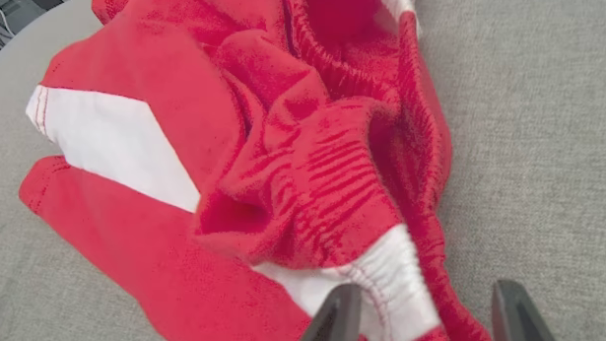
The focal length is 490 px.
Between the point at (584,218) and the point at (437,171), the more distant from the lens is the point at (437,171).
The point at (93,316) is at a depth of 22.4cm.
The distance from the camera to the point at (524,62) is 16.8cm.
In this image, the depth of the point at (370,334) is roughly 11.1cm.
